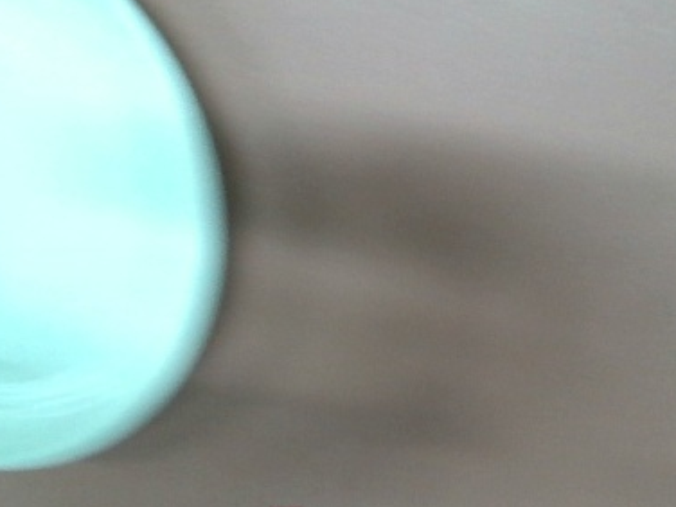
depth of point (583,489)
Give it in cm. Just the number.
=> 25.5
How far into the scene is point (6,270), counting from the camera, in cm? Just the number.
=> 25.7
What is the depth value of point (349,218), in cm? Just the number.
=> 23.8
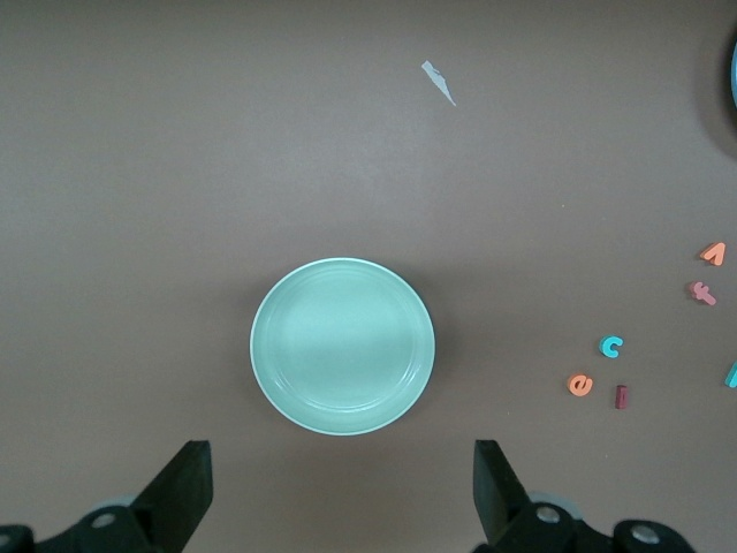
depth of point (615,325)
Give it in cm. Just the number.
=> 50.6
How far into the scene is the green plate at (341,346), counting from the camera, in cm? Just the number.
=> 50.3
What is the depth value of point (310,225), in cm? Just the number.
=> 48.2
